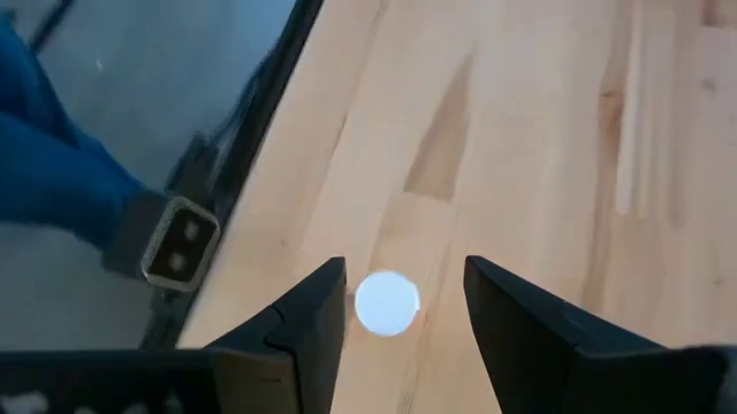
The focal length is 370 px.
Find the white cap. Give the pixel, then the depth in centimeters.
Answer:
[386, 301], 21.4 centimeters

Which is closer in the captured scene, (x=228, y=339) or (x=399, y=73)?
(x=228, y=339)

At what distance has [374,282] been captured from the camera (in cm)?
21.9

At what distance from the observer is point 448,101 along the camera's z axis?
0.254m

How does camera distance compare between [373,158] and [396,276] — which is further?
[373,158]

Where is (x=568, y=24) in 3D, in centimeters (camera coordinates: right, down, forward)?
(13.9, -13.1, 26.7)

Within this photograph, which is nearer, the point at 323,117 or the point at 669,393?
the point at 669,393

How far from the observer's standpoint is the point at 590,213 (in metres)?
0.221

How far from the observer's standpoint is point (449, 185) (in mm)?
234

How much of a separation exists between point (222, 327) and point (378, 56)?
0.209 m

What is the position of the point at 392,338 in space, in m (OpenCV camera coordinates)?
(0.009, 0.074, 0.208)

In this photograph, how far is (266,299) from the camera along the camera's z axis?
221 mm

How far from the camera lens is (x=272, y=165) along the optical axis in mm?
250

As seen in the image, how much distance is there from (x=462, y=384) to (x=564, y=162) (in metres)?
0.146

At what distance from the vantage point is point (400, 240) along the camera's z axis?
226mm

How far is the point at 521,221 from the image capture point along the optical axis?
0.732 ft

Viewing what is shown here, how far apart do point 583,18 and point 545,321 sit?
28.1 cm

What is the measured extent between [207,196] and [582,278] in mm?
234
